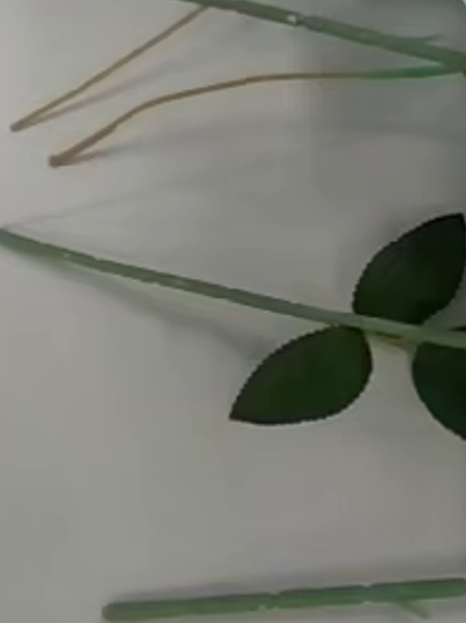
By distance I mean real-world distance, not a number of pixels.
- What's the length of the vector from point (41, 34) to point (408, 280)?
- 9.6 inches.
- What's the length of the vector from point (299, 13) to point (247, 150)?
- 3.0 inches.
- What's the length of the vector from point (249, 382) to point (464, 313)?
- 3.4 inches.
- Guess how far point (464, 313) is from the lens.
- 13.9 inches.
